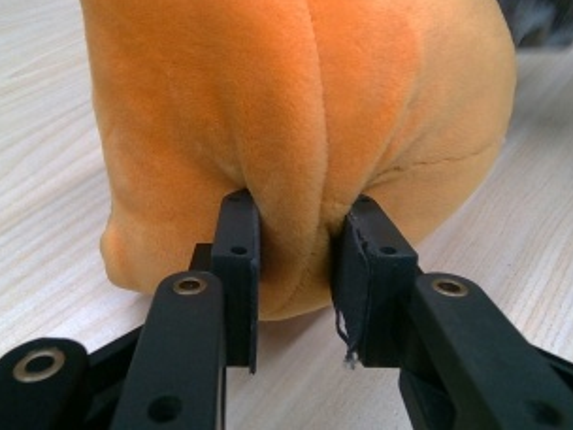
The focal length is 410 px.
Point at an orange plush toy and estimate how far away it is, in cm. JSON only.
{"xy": [308, 89], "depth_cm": 7.7}
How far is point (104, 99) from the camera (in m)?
0.09
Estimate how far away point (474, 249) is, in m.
0.17
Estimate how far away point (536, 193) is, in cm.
18.8
